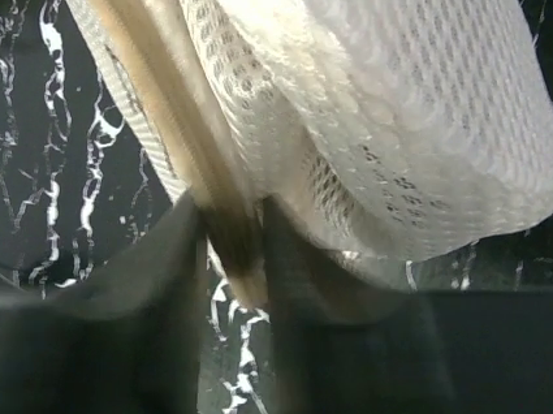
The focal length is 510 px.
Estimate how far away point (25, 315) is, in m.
0.033
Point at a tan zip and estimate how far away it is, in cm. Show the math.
Pixel: (169, 106)
Endpoints: (136, 92), (178, 70)
Size in the image = sqrt((178 - 136)^2 + (92 - 70)^2) = 47 px
Actual size ≈ 1.1 cm
Distance from the camera = focal length * actual size / size in the image = 510 * 1.1 / 47 = 11.9 cm
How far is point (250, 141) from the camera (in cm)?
12.1
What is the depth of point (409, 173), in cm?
11.0
